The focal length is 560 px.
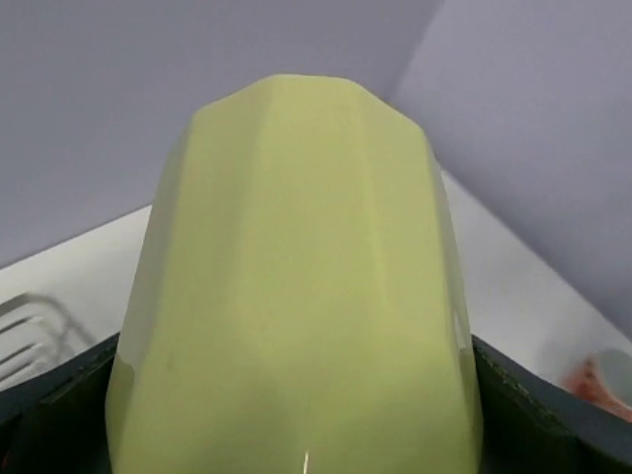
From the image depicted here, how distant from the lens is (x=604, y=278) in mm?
859

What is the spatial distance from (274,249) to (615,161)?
32.07 inches

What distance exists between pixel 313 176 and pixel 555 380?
0.710m

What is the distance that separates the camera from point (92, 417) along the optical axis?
109 millimetres

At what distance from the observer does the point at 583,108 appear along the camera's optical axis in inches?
31.00

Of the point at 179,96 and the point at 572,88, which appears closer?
the point at 179,96

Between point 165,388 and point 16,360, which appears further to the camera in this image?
point 16,360

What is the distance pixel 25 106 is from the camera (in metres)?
0.438

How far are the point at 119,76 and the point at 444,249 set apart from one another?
44.1cm

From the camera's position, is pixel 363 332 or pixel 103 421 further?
pixel 103 421

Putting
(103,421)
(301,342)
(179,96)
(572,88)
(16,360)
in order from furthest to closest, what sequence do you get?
1. (572,88)
2. (179,96)
3. (16,360)
4. (103,421)
5. (301,342)

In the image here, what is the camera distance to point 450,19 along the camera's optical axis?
2.836 feet

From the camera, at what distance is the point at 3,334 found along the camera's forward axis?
509 mm

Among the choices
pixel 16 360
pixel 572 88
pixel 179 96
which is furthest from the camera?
pixel 572 88

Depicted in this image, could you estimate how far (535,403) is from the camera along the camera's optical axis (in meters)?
0.093

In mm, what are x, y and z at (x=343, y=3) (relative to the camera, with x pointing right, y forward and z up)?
(32, 667, 269)

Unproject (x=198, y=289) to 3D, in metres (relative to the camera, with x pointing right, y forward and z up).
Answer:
(-0.021, 0.100, -0.010)

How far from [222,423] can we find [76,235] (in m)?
0.572

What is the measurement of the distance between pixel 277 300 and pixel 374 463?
0.031 metres

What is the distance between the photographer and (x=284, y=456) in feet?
0.264

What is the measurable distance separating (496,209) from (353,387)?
0.902 metres

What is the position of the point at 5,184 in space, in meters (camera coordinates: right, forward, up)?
(-0.262, 0.479, 0.044)

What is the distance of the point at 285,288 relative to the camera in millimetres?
97
